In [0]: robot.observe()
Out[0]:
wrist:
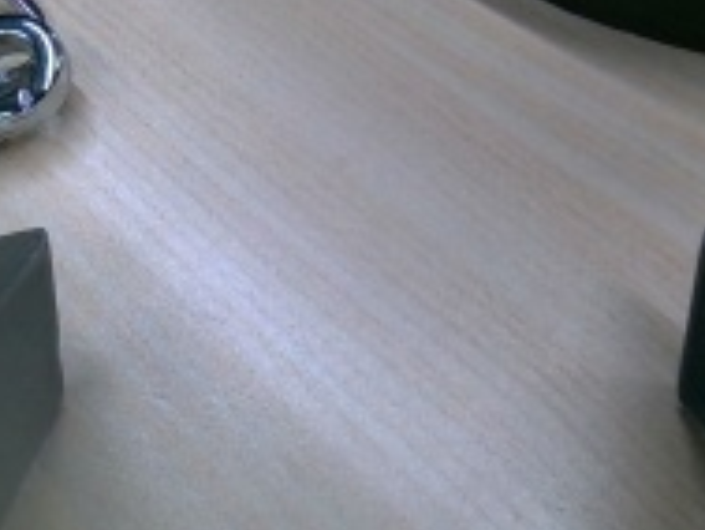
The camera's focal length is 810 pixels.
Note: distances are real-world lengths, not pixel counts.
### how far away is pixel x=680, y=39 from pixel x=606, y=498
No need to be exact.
7 cm.

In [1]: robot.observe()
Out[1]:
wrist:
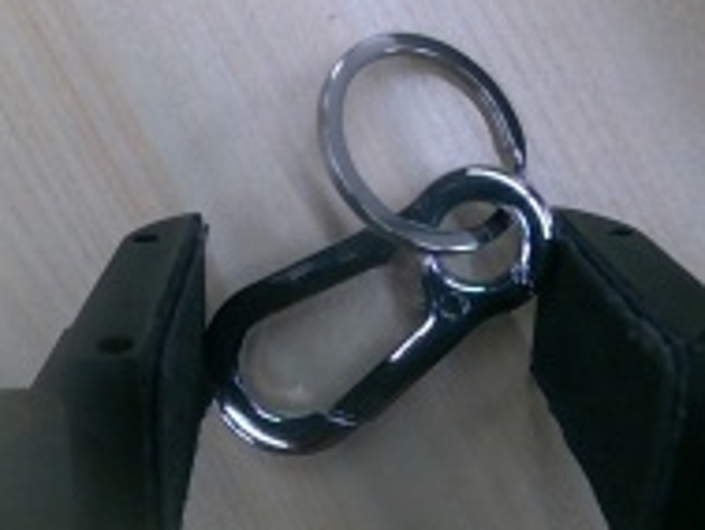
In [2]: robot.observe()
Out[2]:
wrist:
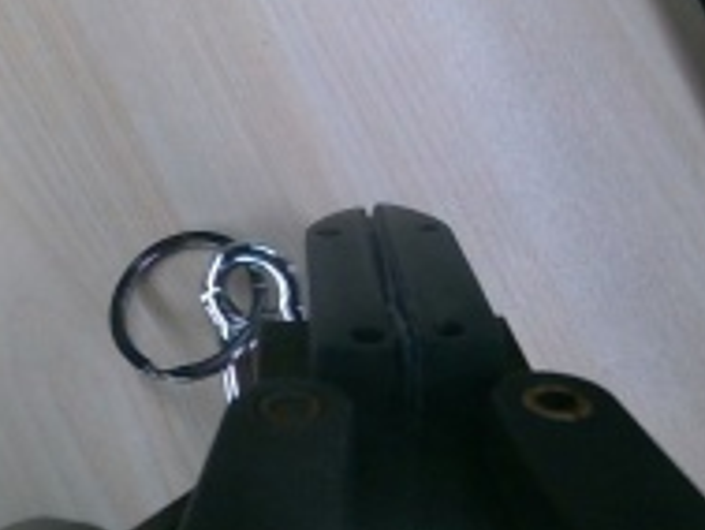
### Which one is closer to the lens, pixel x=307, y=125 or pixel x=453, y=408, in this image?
Pixel x=453, y=408.

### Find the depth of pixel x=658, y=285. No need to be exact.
16 cm.

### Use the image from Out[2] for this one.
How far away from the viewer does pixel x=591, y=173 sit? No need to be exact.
16 cm.

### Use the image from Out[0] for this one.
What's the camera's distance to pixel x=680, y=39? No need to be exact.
13 cm.

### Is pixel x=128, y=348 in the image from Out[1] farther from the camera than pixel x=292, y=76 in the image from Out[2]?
Nope.

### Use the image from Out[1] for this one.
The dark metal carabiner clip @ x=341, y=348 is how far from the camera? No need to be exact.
11 cm.

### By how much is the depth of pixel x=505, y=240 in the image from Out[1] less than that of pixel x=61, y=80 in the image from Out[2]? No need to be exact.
6 cm.

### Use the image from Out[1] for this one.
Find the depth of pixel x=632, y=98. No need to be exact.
11 cm.

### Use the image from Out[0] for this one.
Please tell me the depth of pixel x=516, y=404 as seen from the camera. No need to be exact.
10 cm.

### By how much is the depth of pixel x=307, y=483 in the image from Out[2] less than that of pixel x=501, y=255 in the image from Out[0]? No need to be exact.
5 cm.

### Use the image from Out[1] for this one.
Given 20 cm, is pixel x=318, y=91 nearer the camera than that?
Yep.

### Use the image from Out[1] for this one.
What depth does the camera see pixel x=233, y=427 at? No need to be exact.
11 cm.

